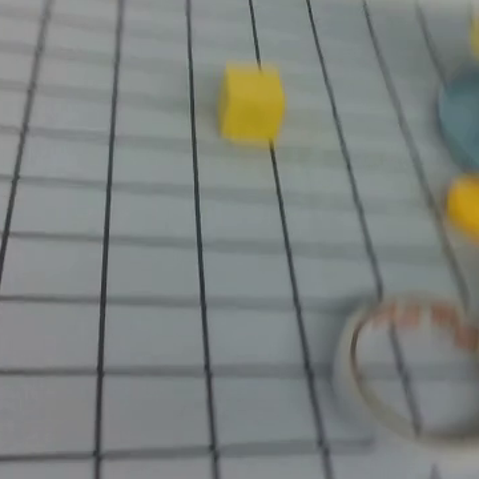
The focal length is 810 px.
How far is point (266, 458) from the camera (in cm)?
35.2
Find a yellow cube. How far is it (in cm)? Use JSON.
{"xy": [252, 105], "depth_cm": 47.7}
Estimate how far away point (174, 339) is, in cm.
38.5
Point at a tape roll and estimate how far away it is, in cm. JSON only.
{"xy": [465, 451], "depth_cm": 36.5}
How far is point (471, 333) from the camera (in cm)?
41.1
